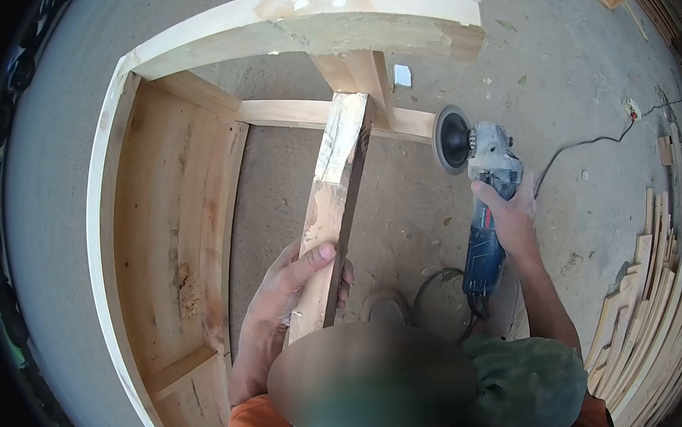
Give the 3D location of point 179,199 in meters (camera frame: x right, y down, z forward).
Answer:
(-0.317, -0.025, 0.413)

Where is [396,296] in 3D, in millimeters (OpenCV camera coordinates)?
(109, 169, 474)

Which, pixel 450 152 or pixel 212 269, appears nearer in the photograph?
pixel 450 152

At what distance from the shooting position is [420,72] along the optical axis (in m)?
0.472

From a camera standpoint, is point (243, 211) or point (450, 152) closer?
point (450, 152)

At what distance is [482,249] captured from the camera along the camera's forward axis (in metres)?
0.306

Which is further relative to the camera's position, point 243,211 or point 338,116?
point 243,211

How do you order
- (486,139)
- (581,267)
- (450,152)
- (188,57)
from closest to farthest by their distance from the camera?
(188,57) → (486,139) → (450,152) → (581,267)

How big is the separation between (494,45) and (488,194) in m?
0.553

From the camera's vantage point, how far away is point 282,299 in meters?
0.231

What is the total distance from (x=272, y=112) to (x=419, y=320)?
50.2cm

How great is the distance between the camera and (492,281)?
11.98 inches

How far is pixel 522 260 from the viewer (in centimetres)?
24.8

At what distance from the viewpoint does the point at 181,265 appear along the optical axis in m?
0.434

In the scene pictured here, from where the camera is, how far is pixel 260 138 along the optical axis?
0.492 m

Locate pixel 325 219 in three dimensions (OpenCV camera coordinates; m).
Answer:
(-0.016, 0.006, 0.247)

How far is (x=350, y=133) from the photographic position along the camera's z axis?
23.8cm

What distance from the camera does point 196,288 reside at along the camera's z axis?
19.14 inches

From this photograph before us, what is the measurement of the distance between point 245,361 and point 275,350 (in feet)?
0.157

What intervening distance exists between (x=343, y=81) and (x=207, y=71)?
495 mm

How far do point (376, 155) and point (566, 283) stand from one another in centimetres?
65.8

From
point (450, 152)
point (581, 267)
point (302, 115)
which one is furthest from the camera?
point (581, 267)

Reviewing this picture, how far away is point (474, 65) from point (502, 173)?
0.395 m
